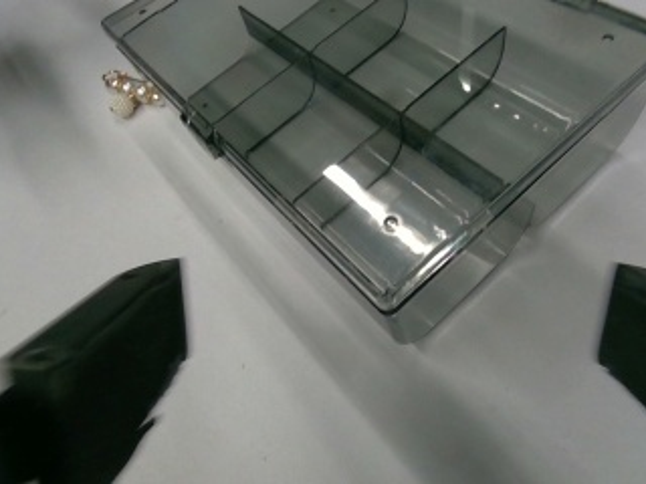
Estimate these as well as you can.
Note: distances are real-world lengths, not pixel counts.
Give me the direct distance from the point at (338,51) to the point at (390,85).
3.0cm
Give me the direct distance from the point at (105,273) to the point at (630,263).
21.0cm
Give me the direct distance from the point at (223,462) to the point at (202,107).
17.1cm
